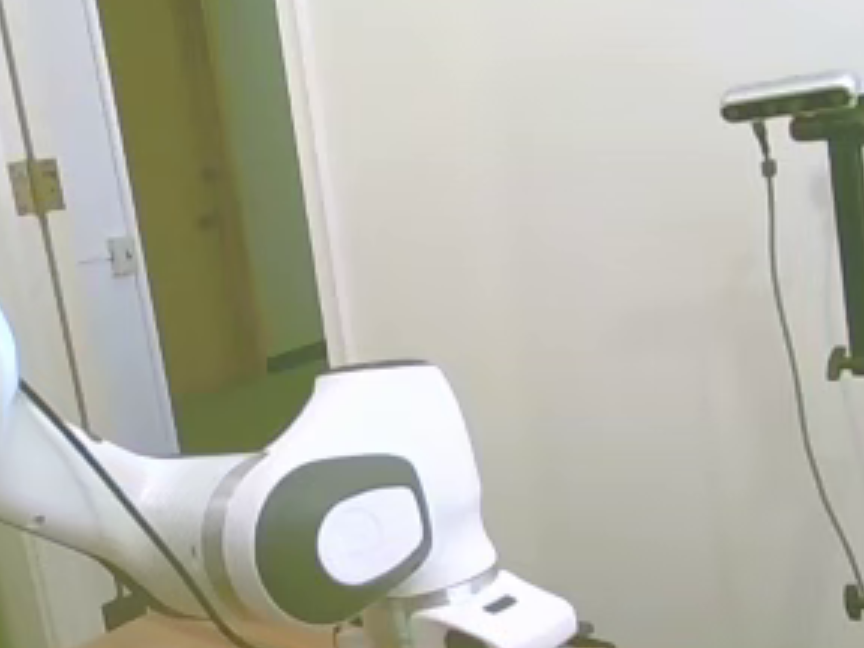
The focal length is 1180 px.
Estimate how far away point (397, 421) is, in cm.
64.7
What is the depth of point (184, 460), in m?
0.680
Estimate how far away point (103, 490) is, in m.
0.643
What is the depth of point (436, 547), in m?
0.660
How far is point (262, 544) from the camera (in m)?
0.585
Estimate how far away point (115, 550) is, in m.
0.657
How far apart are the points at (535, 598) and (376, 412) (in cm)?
14.1
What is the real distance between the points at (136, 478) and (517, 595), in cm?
22.5
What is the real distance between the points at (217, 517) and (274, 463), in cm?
4.1
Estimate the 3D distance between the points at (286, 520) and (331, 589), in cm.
4.2
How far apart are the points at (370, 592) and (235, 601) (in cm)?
7.2
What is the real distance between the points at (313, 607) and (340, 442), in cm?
8.9
